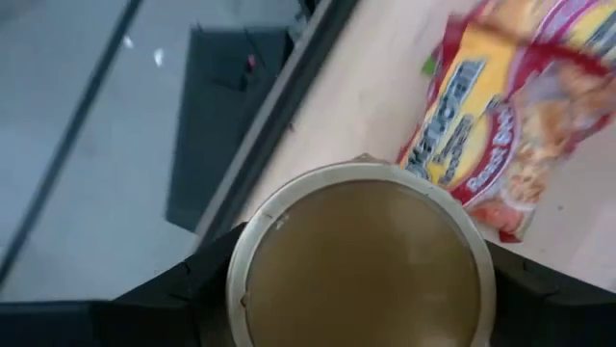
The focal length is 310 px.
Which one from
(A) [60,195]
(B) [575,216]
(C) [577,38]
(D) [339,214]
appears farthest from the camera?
(A) [60,195]

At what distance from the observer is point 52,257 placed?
1.361 m

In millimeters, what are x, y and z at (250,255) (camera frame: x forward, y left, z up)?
(69, 13, -18)

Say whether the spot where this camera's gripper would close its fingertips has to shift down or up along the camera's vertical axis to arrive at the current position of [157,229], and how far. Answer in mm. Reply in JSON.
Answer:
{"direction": "down", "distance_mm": 195}

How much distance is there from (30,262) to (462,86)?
1.854 m

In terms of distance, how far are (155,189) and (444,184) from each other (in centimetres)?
126.9

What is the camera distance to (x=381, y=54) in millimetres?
273

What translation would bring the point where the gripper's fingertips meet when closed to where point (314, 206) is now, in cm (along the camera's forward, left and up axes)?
(-4.0, 0.9, 1.2)

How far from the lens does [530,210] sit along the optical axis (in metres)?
0.220

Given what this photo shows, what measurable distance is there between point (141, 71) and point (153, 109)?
176mm

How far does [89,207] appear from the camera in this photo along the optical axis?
1.327m

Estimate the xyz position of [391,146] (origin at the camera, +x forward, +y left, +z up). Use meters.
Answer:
(0.270, -0.070, 0.027)

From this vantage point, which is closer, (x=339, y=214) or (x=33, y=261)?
(x=339, y=214)

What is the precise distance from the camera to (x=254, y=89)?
679mm

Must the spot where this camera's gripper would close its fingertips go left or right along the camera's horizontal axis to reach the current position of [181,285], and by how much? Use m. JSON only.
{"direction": "left", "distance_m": 0.036}

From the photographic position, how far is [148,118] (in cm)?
128.1

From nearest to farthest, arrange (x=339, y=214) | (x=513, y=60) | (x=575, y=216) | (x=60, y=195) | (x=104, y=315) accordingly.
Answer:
(x=104, y=315), (x=339, y=214), (x=513, y=60), (x=575, y=216), (x=60, y=195)

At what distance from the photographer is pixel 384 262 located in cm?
6.8

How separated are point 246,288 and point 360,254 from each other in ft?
0.086

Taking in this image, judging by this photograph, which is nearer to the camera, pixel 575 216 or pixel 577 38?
pixel 577 38

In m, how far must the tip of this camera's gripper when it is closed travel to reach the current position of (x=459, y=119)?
0.137

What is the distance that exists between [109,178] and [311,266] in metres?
1.508

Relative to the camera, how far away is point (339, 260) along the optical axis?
0.225 ft

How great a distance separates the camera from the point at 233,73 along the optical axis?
69.0cm

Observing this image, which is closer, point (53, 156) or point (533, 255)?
point (533, 255)

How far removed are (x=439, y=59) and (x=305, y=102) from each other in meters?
0.120

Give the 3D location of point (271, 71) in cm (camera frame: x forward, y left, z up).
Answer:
(67.2, 8.3, 22.6)
